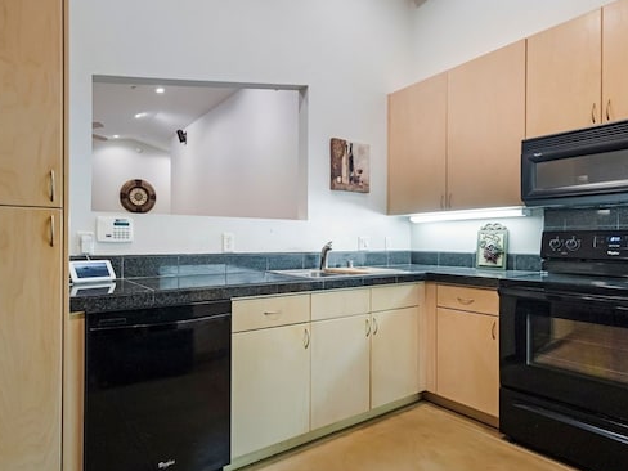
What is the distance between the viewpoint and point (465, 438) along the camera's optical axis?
2398 millimetres

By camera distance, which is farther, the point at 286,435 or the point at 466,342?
the point at 466,342

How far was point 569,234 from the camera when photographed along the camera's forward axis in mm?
2593

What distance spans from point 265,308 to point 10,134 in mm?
1251

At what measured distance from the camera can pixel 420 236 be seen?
3538 mm

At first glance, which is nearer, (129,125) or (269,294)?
(269,294)

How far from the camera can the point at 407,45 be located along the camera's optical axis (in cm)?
361

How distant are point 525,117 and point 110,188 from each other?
762 cm

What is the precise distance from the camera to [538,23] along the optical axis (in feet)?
9.66

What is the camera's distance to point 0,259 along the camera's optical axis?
4.61 feet

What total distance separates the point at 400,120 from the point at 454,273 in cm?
132

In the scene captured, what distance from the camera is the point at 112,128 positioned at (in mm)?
7118

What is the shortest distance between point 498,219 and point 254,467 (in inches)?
89.6

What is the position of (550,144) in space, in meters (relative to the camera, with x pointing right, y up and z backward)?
(1.30, 0.50, -2.41)

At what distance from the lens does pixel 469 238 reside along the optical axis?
10.5 feet

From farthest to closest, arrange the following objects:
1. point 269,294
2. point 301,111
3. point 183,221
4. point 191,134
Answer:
point 191,134, point 301,111, point 183,221, point 269,294

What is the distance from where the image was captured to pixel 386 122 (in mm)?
3423

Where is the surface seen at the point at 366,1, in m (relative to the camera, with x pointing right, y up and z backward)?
(0.40, 1.83, -3.35)

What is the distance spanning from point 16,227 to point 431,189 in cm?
254

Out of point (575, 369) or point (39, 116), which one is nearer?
point (39, 116)

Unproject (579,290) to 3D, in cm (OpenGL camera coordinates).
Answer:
(128, -27, -209)

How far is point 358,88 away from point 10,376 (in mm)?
2834

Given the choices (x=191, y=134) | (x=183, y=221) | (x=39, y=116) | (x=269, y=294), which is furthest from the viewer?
(x=191, y=134)
